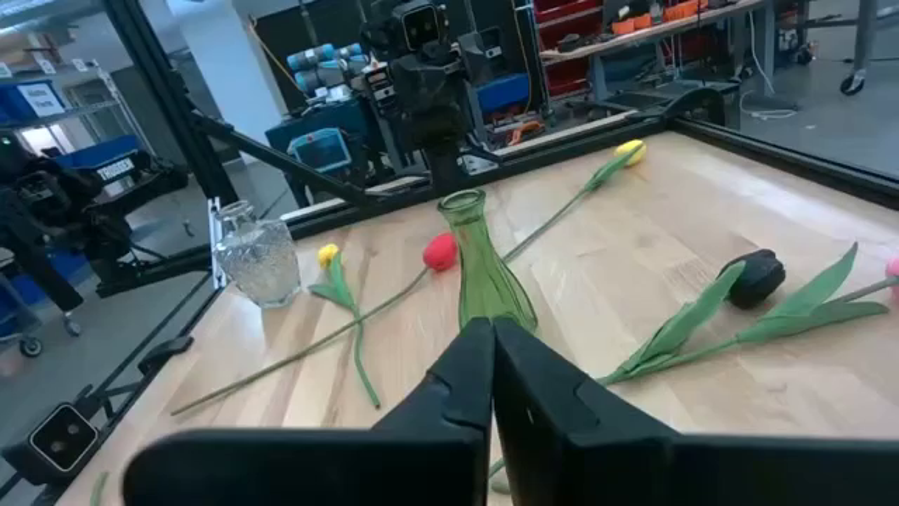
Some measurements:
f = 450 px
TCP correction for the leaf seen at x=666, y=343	right by 13.3 cm, then down by 10.6 cm
